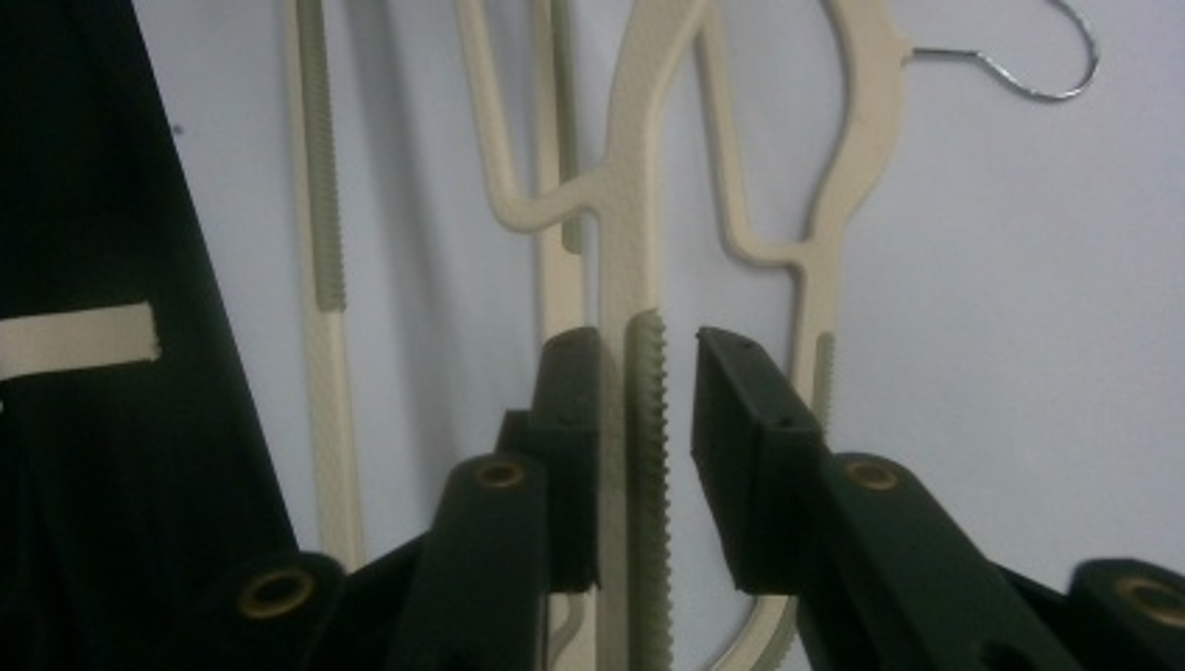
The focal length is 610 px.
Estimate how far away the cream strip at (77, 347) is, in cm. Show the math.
Real size ≈ 1.6 cm
Endpoints: (73, 310), (80, 368)
Size in pixels = sqrt((80 - 73)^2 + (368 - 310)^2) = 58 px
Distance from the camera = focal length * real size / size in pixels = 610 * 1.6 / 58 = 16.8 cm
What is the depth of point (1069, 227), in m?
0.206
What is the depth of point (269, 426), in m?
0.163
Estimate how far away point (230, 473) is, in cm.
16.0
